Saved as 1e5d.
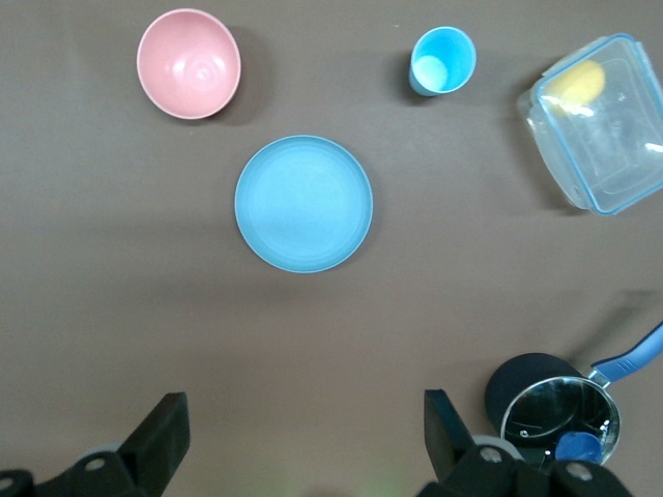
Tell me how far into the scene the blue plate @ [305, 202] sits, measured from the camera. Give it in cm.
59.9

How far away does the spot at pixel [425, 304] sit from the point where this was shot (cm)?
62.5

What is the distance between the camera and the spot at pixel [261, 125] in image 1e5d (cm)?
58.2

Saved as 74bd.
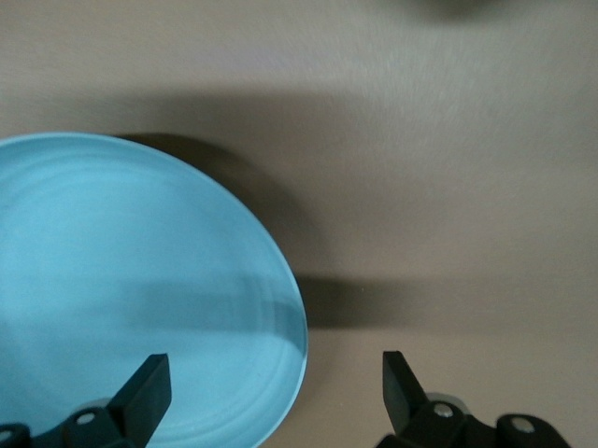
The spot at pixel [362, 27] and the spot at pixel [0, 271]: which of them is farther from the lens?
spot at pixel [0, 271]

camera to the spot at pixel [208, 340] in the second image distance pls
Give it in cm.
20.1

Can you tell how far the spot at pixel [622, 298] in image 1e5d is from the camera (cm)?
61.5

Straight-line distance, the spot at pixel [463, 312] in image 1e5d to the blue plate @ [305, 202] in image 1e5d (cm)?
29.9

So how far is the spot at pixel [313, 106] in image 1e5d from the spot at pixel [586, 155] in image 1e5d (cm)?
37.2

